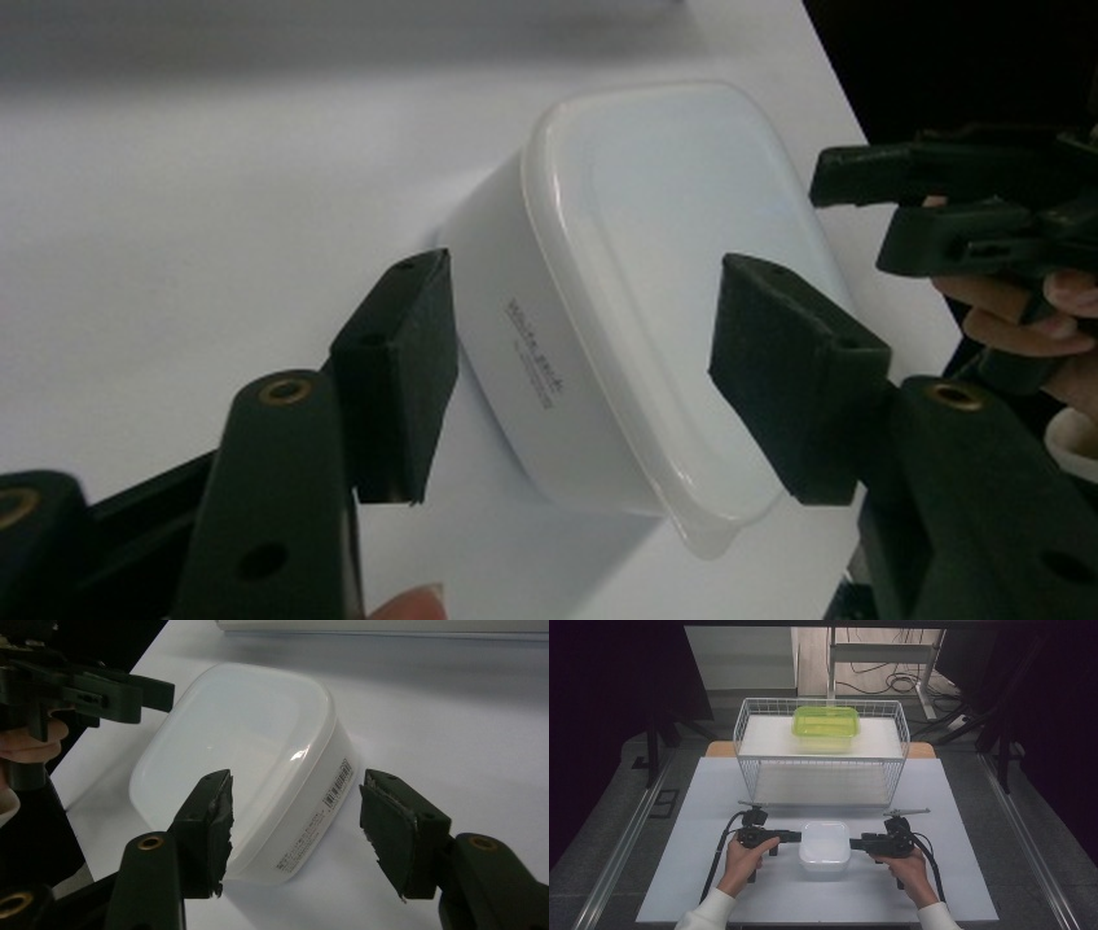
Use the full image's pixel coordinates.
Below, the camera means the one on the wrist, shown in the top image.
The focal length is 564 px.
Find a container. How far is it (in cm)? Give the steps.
Pixel: (648, 220)
Edges: (565, 101), (744, 528)
Size in pixels = √((744 - 565)² + (528 - 101)²) = 463 px
Physical size ≈ 10.5 cm
Depth = focal length · physical size / size in pixels = 564 · 10.5 / 463 = 12.8 cm
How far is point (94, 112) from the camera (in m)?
0.13
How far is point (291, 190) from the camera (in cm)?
15.1
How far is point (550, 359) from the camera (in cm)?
13.7
